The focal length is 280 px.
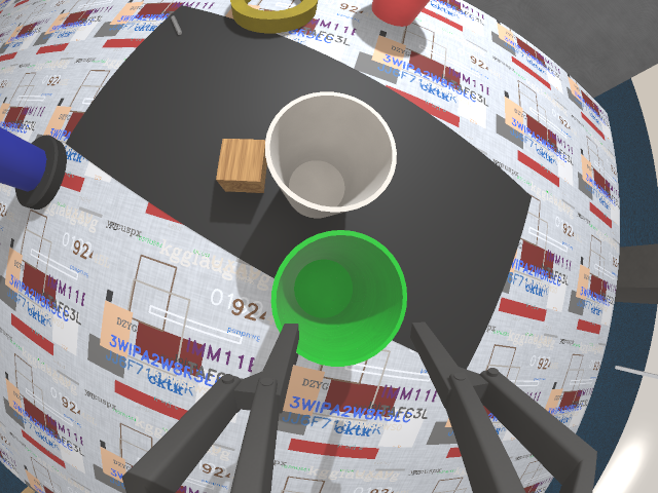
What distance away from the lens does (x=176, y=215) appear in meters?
0.237

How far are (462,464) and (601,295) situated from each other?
1.199 feet

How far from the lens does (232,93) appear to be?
0.827ft

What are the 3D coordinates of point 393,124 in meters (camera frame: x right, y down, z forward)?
(0.068, -0.129, 0.275)

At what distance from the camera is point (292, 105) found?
6.40 inches

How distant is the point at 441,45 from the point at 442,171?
199 mm

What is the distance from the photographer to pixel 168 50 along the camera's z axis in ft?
0.798

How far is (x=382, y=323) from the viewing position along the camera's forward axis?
0.184 metres

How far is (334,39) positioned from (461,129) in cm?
18.6

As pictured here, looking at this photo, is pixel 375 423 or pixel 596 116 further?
pixel 596 116

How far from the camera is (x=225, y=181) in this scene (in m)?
0.214

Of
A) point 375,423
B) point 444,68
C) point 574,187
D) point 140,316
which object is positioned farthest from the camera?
point 574,187

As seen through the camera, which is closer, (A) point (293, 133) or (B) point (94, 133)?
(A) point (293, 133)

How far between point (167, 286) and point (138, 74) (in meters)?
0.252

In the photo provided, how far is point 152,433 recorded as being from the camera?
0.704 feet

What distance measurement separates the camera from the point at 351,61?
10.83 inches

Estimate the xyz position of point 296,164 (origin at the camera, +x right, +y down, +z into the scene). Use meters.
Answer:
(-0.029, -0.074, 0.246)

